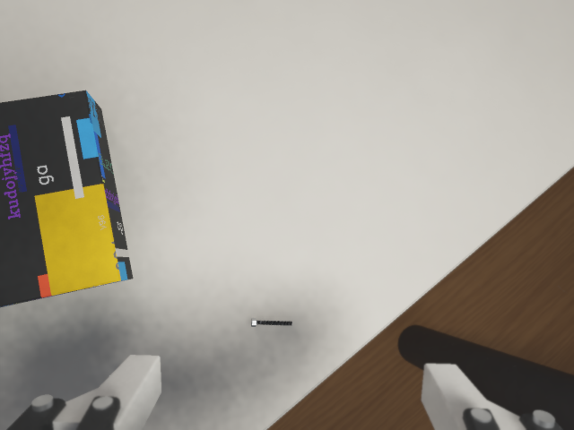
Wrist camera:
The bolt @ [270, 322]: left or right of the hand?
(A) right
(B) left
(B) left
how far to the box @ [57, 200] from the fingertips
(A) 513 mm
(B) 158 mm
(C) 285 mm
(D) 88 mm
(B) 158 mm
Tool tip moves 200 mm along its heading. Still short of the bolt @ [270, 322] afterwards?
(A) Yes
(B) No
(B) No
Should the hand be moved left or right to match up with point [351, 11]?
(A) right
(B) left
(A) right
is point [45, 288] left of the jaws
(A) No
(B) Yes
(B) Yes
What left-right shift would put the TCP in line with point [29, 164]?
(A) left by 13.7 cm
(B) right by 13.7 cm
(A) left by 13.7 cm
